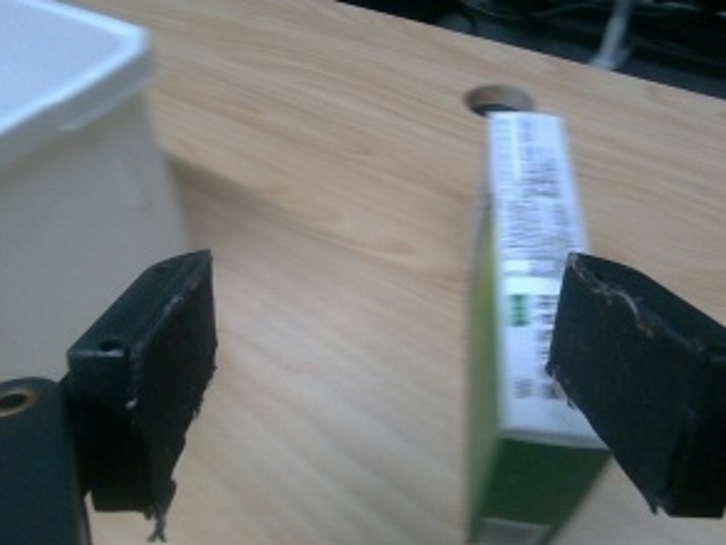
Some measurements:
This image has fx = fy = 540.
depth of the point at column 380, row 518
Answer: 8.1 in
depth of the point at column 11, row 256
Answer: 7.2 in
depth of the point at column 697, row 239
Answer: 11.9 in
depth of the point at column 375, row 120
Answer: 15.1 in
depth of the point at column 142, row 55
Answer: 7.8 in
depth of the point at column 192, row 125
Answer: 15.1 in
